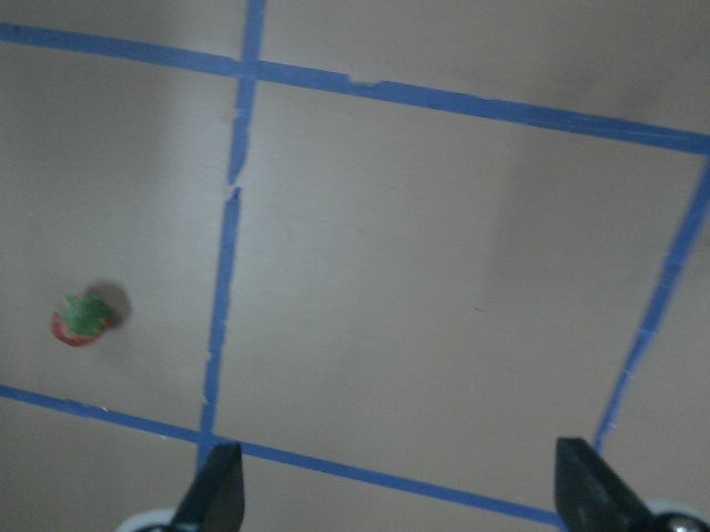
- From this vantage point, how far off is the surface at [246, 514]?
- 359 mm
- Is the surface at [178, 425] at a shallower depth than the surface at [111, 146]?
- no
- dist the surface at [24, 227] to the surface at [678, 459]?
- 421 mm
